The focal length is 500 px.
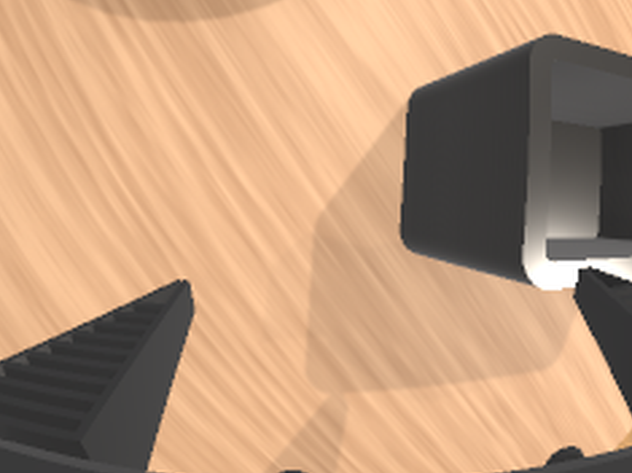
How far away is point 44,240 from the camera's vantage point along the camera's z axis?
166mm

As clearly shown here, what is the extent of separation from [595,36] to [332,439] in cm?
23.1

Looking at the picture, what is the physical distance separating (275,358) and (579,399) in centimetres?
16.2

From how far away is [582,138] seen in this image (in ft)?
0.699

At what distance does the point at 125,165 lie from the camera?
0.558 ft

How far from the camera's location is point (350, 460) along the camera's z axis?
0.666ft

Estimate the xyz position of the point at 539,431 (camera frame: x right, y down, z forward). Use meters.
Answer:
(0.110, 0.104, 0.227)

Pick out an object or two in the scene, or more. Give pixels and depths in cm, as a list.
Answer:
- bin (595,176): 21.7 cm

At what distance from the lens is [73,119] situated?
0.164 meters

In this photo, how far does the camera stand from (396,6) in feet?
0.616

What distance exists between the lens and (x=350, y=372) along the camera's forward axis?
0.651 ft

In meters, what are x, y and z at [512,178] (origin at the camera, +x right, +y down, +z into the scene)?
(0.052, -0.014, 0.125)

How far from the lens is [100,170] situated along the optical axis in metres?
0.168
